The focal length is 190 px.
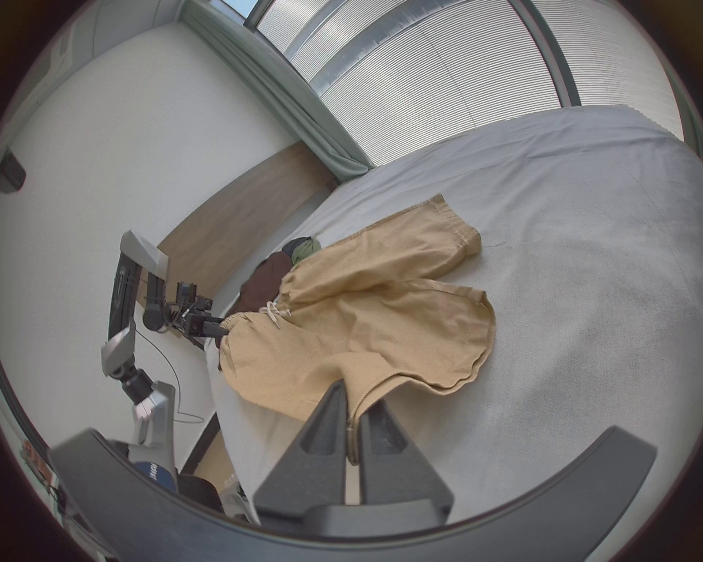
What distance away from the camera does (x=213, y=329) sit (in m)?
0.346

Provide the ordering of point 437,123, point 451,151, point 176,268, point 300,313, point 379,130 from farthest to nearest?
point 379,130, point 437,123, point 176,268, point 451,151, point 300,313

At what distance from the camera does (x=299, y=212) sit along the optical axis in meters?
1.215

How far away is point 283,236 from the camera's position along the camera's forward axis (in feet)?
3.732

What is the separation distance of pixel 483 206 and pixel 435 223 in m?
0.093

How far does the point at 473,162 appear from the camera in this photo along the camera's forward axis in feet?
1.364

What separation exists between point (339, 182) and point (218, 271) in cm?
107.1

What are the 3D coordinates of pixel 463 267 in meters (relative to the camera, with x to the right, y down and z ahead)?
(0.145, -0.019, 0.222)

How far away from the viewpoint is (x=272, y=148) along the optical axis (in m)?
1.110

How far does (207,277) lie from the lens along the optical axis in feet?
2.762

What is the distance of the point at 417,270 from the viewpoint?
9.72 inches

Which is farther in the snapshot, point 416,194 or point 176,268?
point 176,268

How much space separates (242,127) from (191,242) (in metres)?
0.867

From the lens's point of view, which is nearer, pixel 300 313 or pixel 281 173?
pixel 300 313

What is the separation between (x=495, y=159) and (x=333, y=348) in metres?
0.574

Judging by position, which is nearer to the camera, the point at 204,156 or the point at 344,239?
the point at 344,239

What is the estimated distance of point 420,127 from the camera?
2.973ft

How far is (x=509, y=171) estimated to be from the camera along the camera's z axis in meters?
0.292

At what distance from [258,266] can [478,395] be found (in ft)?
2.460

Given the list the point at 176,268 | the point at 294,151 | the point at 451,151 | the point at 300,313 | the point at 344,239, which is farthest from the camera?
the point at 294,151

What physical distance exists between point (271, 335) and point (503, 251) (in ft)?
1.216

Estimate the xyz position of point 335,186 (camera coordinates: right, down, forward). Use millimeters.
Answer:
(-118, -757, 1413)

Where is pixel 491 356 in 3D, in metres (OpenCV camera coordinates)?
(0.124, 0.065, 0.137)
